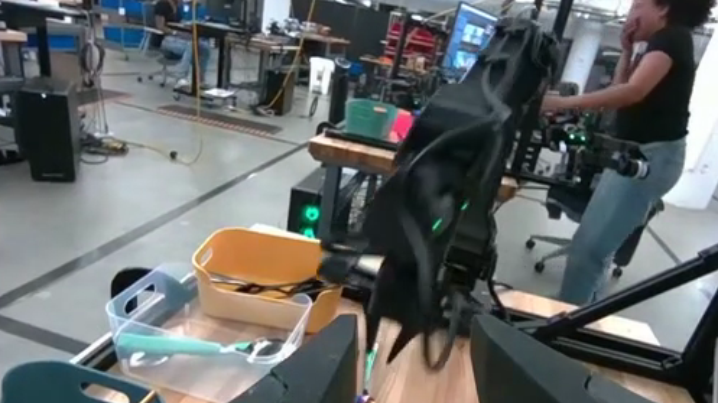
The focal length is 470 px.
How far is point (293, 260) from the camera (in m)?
0.716
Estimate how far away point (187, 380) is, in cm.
51.3
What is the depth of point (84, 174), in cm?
331.3
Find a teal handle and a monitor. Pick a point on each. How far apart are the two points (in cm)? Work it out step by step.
Teal handle: at (163, 345), depth ≈ 50.8 cm
Monitor: at (476, 22), depth ≈ 271.4 cm
Offset in the image plane ≈ 166.6 cm
Depth offset = 271.4 - 50.8 = 220.6 cm
Total distance = √(offset in the image plane² + depth offset²) = √(166.6² + 220.6²) = 276.4 cm
